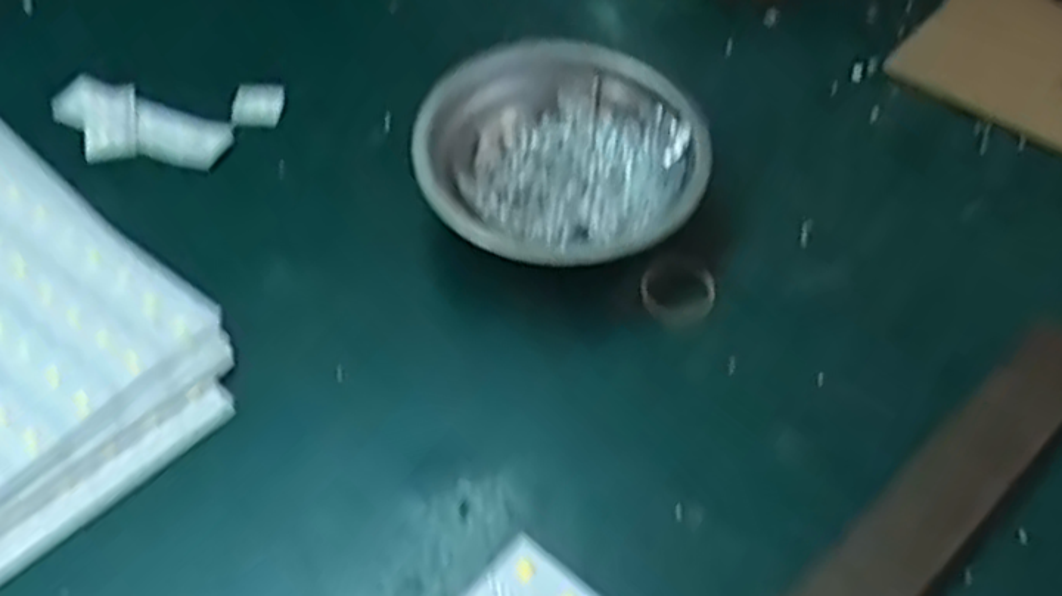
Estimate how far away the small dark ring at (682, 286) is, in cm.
44.7
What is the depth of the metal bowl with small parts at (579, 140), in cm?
46.7
